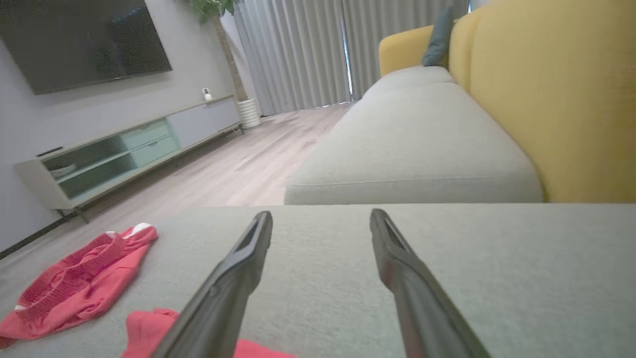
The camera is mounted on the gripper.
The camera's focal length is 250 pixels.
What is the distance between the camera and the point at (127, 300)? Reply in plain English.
The photo places the point at (127, 300) at a depth of 1.0 feet.
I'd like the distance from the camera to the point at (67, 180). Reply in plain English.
Along the camera's viewing axis, the point at (67, 180) is 5.5 feet out.
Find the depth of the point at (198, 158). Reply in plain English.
In this image, the depth of the point at (198, 158) is roughly 8.5 feet.
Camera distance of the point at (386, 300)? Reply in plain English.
Measured from the camera, the point at (386, 300) is 0.7 feet away.
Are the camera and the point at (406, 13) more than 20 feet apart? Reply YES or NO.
NO
